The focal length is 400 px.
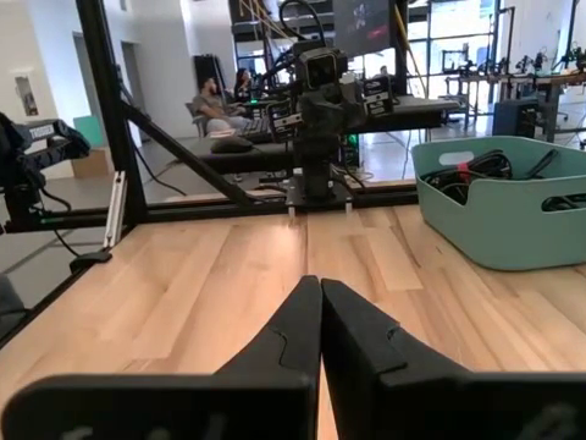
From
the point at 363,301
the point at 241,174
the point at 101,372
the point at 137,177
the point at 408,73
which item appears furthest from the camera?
the point at 408,73

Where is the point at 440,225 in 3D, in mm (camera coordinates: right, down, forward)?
(212, 8, 577)

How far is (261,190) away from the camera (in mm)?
874

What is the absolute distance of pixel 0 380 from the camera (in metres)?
0.37

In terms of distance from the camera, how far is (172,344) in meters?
0.40

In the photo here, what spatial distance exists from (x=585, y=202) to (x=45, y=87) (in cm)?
507.1

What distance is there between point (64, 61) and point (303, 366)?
5293 mm

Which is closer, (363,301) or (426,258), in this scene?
(363,301)

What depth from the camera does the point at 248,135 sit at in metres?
1.12

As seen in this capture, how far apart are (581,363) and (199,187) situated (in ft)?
2.40

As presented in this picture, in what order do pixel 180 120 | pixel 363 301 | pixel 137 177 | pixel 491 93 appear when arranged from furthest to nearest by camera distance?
pixel 180 120 → pixel 491 93 → pixel 137 177 → pixel 363 301

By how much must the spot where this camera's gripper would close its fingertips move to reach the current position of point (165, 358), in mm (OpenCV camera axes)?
(-131, 114, 270)

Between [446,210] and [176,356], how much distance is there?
0.38 metres

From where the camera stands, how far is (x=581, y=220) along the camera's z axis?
1.418ft

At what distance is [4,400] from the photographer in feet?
1.12

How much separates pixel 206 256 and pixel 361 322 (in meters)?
0.54

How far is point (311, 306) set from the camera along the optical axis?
0.282ft

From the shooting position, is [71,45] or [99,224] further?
[71,45]

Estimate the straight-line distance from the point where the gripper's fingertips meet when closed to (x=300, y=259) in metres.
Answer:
0.45

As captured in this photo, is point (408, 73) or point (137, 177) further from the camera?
point (408, 73)

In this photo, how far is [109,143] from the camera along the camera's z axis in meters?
0.71

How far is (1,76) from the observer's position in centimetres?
407.2

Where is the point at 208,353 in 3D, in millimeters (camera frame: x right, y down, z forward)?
(-82, 129, 382)

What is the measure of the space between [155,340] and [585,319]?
426 millimetres

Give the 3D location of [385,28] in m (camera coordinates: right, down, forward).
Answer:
(0.231, -0.479, 1.001)

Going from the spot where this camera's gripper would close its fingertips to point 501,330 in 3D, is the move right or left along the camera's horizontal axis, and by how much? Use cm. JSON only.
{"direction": "right", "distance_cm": 18.9}

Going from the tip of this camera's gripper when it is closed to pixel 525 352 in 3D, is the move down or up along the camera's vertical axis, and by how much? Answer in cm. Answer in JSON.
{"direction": "down", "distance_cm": 9.7}
